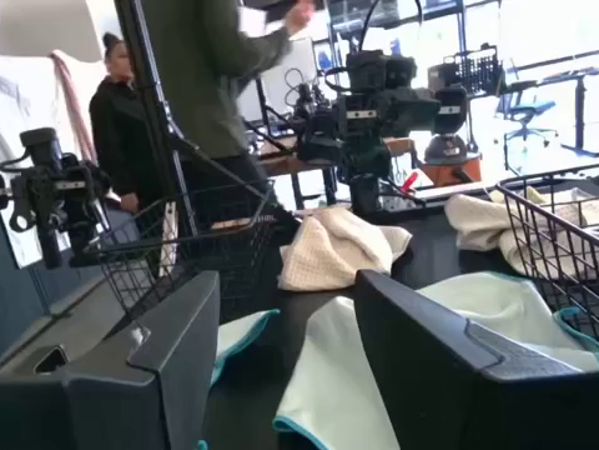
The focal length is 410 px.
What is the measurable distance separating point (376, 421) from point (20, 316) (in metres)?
2.851

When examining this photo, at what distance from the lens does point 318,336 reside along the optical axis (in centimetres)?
42.1

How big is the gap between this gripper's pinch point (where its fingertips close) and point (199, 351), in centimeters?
3.8

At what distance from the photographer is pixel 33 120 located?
9.198ft

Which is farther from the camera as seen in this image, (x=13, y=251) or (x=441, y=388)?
(x=13, y=251)

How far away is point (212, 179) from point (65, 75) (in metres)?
3.121

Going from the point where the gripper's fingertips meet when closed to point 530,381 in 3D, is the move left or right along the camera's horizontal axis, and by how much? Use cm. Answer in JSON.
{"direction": "right", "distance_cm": 3.0}

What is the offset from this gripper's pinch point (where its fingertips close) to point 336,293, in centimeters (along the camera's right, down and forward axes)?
(4.6, 6.9, 42.4)

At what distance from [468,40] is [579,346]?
4.454 m

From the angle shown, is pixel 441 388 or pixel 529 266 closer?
pixel 441 388

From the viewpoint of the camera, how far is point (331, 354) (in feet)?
1.304

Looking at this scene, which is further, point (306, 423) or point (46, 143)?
point (46, 143)

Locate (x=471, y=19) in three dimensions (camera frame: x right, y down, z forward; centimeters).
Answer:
(164.2, -198.2, 407.3)

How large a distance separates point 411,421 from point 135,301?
60.3cm

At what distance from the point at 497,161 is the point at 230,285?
3.861m

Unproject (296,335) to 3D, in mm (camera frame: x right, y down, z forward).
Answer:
(-5, 122, 451)

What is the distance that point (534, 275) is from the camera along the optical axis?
489 millimetres

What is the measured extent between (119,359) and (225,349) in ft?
1.170

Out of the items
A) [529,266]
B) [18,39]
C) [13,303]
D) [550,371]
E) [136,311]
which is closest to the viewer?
[550,371]

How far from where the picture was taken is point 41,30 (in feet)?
11.575

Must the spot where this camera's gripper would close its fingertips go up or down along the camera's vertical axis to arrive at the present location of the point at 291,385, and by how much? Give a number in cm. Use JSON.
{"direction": "down", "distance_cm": 12.6}

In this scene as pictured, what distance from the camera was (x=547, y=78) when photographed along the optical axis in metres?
4.135

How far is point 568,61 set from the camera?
409.4cm

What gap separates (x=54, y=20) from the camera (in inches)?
140.00

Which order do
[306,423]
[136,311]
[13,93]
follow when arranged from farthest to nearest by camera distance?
[13,93] > [136,311] > [306,423]

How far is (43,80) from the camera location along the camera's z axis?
9.663 ft

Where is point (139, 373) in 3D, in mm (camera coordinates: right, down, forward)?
(-22, 21, 55)
